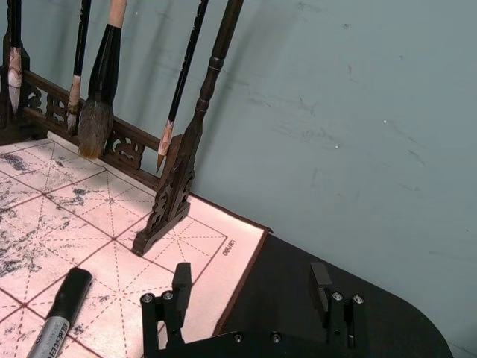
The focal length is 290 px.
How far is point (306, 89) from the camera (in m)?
0.366
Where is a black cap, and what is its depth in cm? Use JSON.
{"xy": [70, 296], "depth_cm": 23.2}
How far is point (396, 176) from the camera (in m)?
0.369
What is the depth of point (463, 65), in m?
0.313
